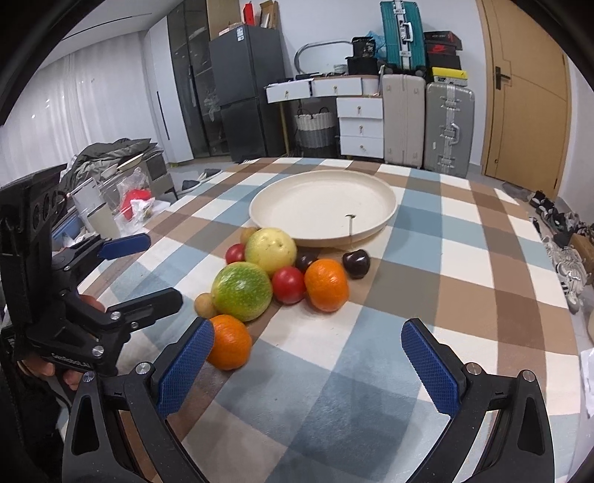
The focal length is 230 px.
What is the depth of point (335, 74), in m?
1.613
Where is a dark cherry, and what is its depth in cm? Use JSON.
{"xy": [355, 262], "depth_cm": 22.6}
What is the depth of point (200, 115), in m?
2.437
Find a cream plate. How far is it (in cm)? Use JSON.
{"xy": [310, 205], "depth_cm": 35.9}
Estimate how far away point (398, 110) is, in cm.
157.2
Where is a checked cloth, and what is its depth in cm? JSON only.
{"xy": [329, 399], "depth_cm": 14.6}
